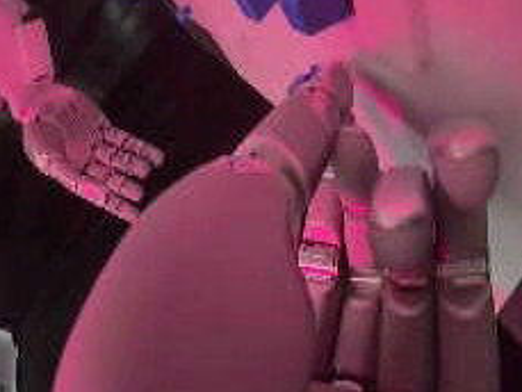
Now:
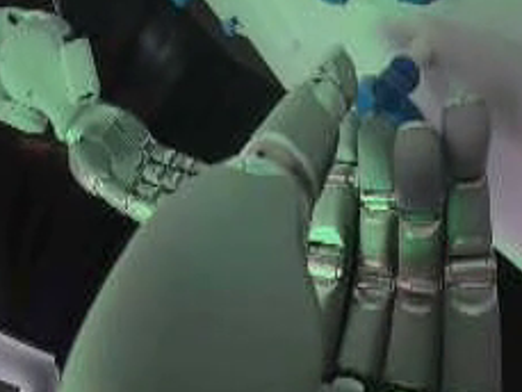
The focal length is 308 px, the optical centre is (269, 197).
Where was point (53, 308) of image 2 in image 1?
[9, 285]
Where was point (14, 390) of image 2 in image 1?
out of view
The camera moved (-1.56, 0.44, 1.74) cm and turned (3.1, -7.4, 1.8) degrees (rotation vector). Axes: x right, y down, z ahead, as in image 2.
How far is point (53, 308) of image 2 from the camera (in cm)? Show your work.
Same point in image 1: (9, 285)
Lens distortion: too large to triangulate
Depth by eye ~ 129.4 cm
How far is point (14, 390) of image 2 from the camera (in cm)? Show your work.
Same point in image 1: out of view, so can't triangulate
Depth by eye ~ 108.1 cm
